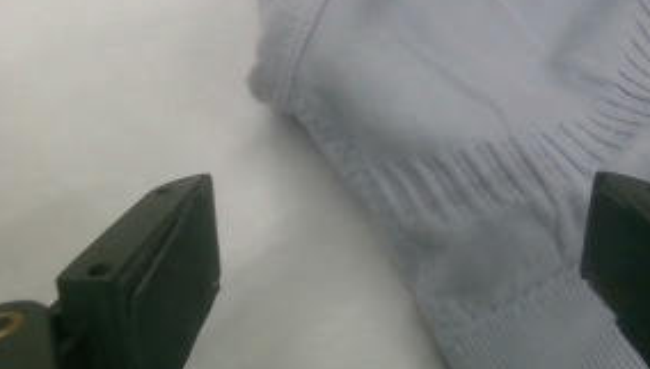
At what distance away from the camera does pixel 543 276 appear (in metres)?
0.115

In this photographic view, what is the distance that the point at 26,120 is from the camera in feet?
0.478

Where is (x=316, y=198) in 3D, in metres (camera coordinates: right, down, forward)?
(-0.002, 0.004, 0.150)

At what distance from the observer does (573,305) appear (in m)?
0.113

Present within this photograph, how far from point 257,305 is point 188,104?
2.58 inches

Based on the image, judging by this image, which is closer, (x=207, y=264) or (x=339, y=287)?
(x=207, y=264)

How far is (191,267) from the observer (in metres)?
0.084

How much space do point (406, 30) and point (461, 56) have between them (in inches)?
0.79

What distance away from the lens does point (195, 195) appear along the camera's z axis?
0.292ft

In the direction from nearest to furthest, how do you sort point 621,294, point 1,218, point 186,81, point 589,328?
point 621,294 < point 589,328 < point 1,218 < point 186,81

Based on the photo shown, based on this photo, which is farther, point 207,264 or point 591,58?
point 591,58

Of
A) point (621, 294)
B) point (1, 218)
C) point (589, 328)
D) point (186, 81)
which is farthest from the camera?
point (186, 81)

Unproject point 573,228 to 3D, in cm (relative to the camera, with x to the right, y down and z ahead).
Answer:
(6.3, 1.1, 12.2)

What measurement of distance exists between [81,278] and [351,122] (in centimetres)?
6.9

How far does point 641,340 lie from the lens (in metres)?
0.074

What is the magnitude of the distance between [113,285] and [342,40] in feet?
0.261

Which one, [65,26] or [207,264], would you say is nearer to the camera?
[207,264]

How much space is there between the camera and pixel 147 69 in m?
0.158

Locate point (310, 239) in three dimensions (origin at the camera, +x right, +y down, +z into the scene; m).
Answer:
(-0.004, 0.016, 0.145)

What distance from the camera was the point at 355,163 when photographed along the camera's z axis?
0.125m

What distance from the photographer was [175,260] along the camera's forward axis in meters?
0.079

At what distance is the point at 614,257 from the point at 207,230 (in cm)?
7.0

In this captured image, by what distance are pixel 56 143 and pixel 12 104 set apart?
18 millimetres
